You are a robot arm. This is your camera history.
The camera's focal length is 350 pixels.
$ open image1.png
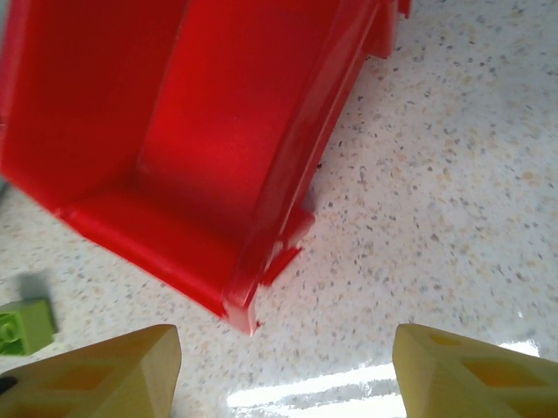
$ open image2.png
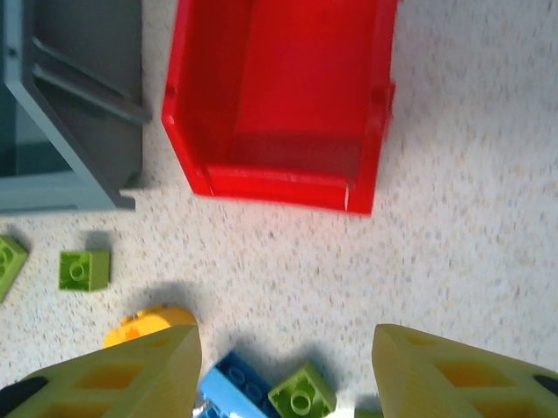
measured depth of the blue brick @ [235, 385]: 22.3 centimeters
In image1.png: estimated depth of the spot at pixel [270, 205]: 10.3 centimeters
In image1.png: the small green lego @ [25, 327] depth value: 22.3 centimeters
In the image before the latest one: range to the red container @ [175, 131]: 19.3 centimeters
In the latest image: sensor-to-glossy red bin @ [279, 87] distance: 25.6 centimeters
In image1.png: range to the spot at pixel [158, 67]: 18.6 centimeters
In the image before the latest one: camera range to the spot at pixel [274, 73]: 17.3 centimeters
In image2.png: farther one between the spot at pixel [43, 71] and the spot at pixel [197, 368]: the spot at pixel [43, 71]
